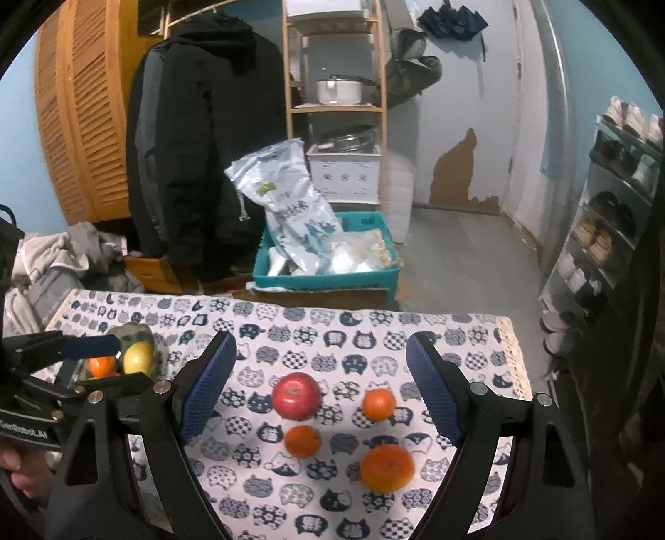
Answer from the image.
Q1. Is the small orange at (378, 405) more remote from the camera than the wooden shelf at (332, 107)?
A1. No

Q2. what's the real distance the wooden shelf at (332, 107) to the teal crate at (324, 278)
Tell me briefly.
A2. Roughly 50.8 cm in a straight line.

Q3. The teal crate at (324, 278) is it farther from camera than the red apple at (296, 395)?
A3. Yes

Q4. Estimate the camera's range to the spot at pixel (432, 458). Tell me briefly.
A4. I'd estimate 25.6 cm.

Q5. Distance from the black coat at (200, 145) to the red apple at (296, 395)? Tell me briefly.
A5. Around 61.0 cm, point to point.

